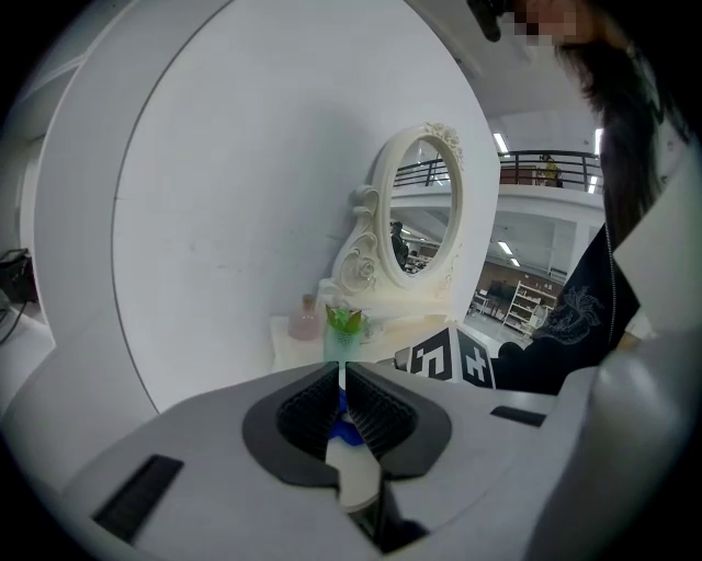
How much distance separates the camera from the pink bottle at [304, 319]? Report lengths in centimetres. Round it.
It's 39 centimetres away.
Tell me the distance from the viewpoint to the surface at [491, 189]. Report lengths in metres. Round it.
Roughly 0.86 metres.
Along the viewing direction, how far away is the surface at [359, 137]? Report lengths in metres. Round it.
Close to 0.42 metres.
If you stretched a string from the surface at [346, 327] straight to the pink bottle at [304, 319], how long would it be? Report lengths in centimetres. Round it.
Around 13 centimetres, point to point.
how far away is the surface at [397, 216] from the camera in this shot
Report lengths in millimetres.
Somewhere near 562 millimetres.
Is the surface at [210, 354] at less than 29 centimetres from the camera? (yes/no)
No.
